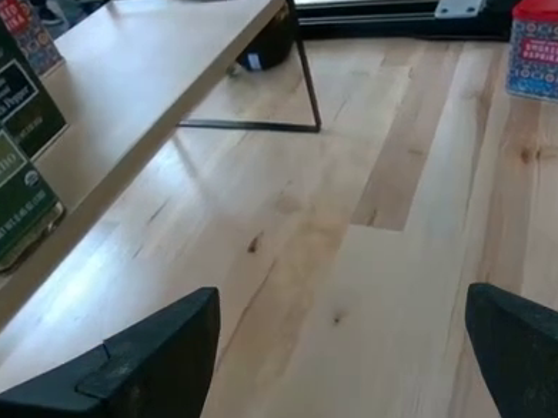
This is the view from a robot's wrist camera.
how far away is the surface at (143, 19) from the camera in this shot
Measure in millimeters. 411
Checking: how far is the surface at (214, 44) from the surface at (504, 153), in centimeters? 25.8
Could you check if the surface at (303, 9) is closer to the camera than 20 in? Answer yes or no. no
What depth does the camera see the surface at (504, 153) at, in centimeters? 39.4
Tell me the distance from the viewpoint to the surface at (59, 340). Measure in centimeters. 36.5
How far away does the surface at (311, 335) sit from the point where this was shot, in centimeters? 31.2
